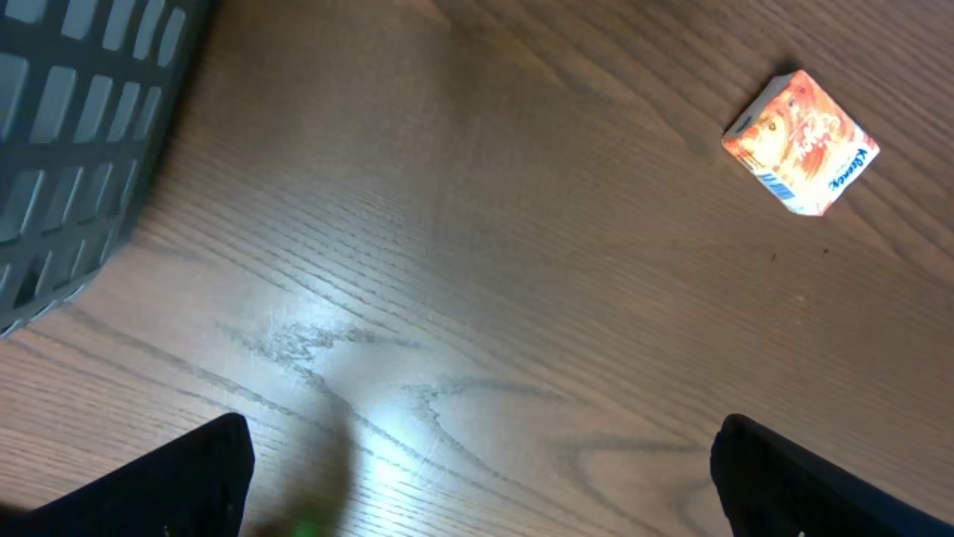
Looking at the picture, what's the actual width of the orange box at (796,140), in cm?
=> about 7.4 cm
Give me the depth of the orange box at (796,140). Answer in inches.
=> about 10.9 in
